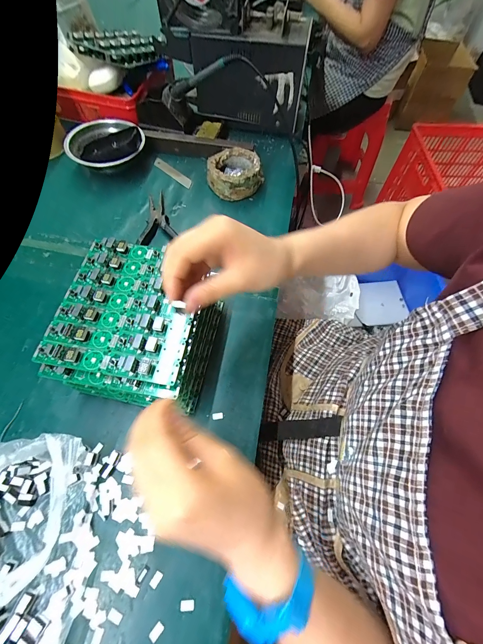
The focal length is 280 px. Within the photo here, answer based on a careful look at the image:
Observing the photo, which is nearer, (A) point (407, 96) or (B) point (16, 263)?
(B) point (16, 263)

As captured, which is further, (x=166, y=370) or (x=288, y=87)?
(x=288, y=87)

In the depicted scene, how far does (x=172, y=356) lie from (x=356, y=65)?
3.775ft

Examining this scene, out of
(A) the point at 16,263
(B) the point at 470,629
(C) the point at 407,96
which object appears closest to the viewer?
(B) the point at 470,629

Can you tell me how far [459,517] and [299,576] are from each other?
0.111 m

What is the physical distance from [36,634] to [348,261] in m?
0.447

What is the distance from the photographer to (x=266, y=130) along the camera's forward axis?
524 millimetres

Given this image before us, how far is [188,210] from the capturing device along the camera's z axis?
0.451 meters

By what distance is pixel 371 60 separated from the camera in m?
0.893

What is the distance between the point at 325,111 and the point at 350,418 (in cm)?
116.4

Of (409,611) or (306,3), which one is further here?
(306,3)

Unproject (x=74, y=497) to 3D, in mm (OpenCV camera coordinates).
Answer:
(-167, 174, 276)

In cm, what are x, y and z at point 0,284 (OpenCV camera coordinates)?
(-33.1, -5.2, 38.2)

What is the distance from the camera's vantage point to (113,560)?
25.5 cm

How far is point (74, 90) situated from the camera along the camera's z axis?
48.1cm

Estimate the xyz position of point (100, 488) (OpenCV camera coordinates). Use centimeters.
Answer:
(-14.2, 16.8, 28.0)

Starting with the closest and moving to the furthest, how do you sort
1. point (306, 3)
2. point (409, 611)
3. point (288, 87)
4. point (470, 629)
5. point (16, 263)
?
point (470, 629) < point (409, 611) < point (16, 263) < point (288, 87) < point (306, 3)

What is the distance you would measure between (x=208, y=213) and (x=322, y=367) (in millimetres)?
311

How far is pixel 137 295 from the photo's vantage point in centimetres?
28.8

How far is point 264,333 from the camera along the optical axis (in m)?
0.359

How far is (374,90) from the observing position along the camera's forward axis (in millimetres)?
959

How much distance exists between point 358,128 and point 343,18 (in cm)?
45.5

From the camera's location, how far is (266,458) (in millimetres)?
381
